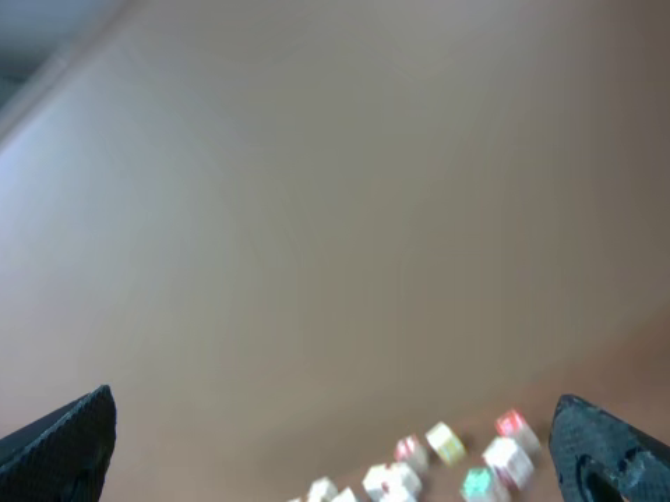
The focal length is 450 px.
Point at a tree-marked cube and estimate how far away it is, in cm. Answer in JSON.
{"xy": [512, 427], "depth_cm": 48.2}
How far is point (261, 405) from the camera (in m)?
0.715
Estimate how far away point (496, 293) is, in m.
0.591
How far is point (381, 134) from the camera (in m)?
0.583
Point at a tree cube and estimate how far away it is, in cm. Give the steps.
Pixel: (411, 452)
Opposite edges: (397, 443), (427, 461)
Apparent size = √((427 − 397)² + (461 − 443)²) = 35 px
Real size ≈ 4.3 cm
Depth = focal length × real size / apparent size = 450 × 4.3 / 35 = 55.3 cm
